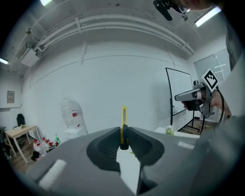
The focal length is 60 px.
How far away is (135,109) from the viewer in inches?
41.21

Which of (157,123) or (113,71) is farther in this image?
(157,123)

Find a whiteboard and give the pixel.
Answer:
(180,92)

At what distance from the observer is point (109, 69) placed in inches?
39.43

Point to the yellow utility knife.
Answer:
(124, 121)

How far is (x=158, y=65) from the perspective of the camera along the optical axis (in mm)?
1187

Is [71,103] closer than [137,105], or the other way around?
[71,103]

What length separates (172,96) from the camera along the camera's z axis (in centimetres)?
82.9

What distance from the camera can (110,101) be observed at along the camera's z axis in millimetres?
984

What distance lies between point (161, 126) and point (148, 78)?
115.0 centimetres

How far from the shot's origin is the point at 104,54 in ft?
3.269

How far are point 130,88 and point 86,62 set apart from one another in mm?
1012

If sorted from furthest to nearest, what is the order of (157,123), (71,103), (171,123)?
(157,123) → (171,123) → (71,103)

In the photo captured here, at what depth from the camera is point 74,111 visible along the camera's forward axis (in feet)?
2.408

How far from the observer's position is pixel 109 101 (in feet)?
3.226

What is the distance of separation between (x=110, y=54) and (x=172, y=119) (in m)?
1.748

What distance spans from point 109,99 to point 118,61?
0.778 meters

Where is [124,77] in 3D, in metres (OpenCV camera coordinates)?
(0.017, -0.388, 1.038)

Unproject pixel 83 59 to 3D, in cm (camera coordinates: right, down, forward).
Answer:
(-82.2, -80.6, 92.4)
